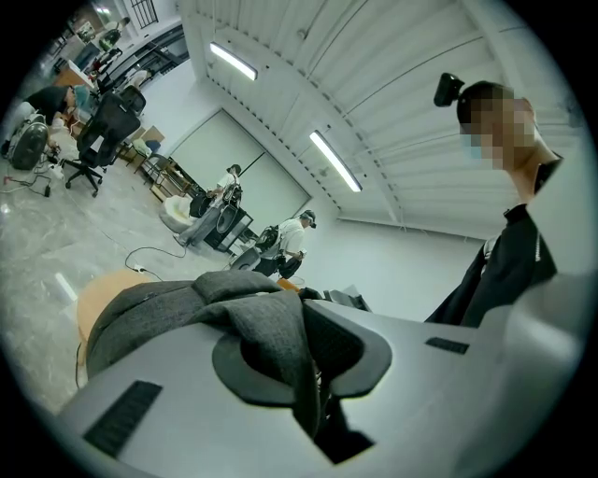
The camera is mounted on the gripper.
Question: Compared to pixel [328, 138], how much farther from the lens is pixel [370, 192]? Answer in a sentence.
Answer: The additional distance from the camera to pixel [370, 192], beyond pixel [328, 138], is 1.3 feet.

Question: Depth of pixel [406, 214] from the viewer? Answer in a sentence.
Answer: Seen from the camera, pixel [406, 214] lies at a depth of 7.0 feet.

Question: Could you figure out which of pixel [261, 166] and pixel [360, 281] is farther away? Answer in a sentence.
Answer: In terms of distance to the camera, between pixel [261, 166] and pixel [360, 281] the larger belongs to pixel [261, 166].

Question: Say how far pixel [370, 192] is from pixel [360, 281]. Answer in a sentence.
Answer: Between pixel [370, 192] and pixel [360, 281], the distance is 5.5 feet.

Question: What depth would a depth sensor at the camera report for pixel [197, 160]? Answer in a sentence.
Answer: The camera's distance to pixel [197, 160] comes out to 8.7 feet.

Question: How much distance separates the camera from pixel [311, 165]? Answer in a sentence.
Answer: Relative to the camera, pixel [311, 165] sits at a depth of 10.2 feet.

Question: Please give distance of pixel [197, 160] from pixel [311, 165]. Answer in a sentence.
Answer: Measured in 3D, the distance from pixel [197, 160] to pixel [311, 165] is 8.9 feet.

